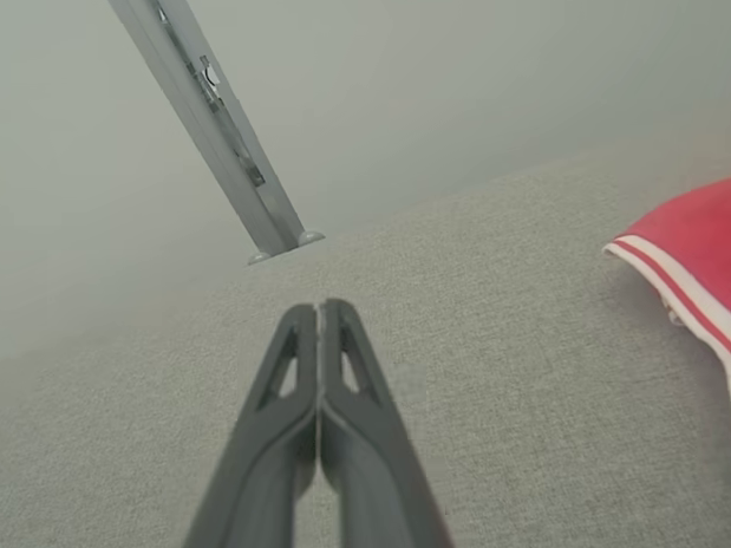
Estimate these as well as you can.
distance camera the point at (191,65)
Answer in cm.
Maybe 68.3 cm.

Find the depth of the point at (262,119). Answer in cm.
The camera is 71.9 cm from the point at (262,119).

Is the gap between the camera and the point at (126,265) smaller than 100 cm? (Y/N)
Y

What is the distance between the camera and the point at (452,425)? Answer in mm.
That's 263 mm.

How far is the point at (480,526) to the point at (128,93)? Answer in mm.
They're about 659 mm apart.

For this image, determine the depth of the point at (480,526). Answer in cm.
Somewhere near 22.2 cm.

